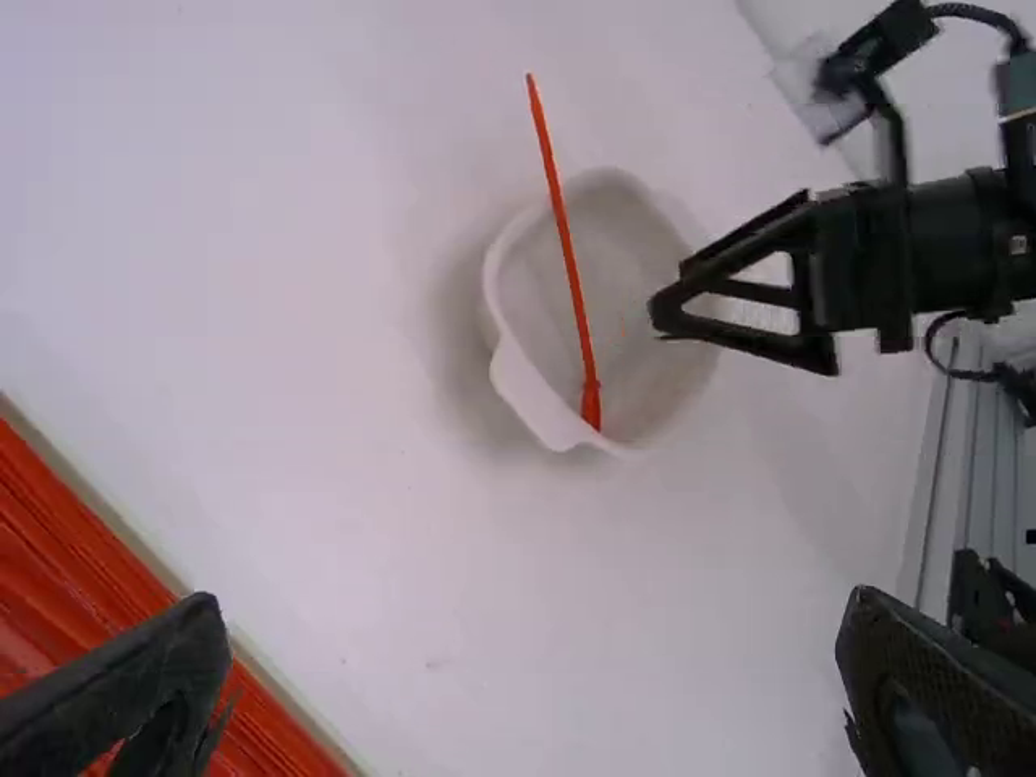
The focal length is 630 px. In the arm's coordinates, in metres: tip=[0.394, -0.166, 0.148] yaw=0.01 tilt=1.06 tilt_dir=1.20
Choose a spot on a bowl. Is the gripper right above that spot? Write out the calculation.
Bowl: pixel (515, 347)
Going straight down, the gripper lands at: (268, 683)
Gap right in the image ~ 0.078 m
Gap up in the image ~ 0.146 m
Image right, in the arm's axes = (cos(yaw), sin(yaw)) = (cos(0.01), sin(0.01)) = (1.000, 0.010)
Image up, in the arm's axes = (-sin(yaw), cos(yaw)) = (-0.010, 1.000)
Move = gap right * image right + gap up * image up = 0.078 * (1.000, 0.010) + 0.146 * (-0.010, 1.000) = (0.077, 0.147) m
Target = tip + move = (0.394, -0.166) + (0.077, 0.147) = (0.471, -0.019) m
Distance to move = sqrt(0.077**2 + 0.147**2) = 0.166 m
Lined up (within 0.02 m)? 0.166 >= 0.02, so no
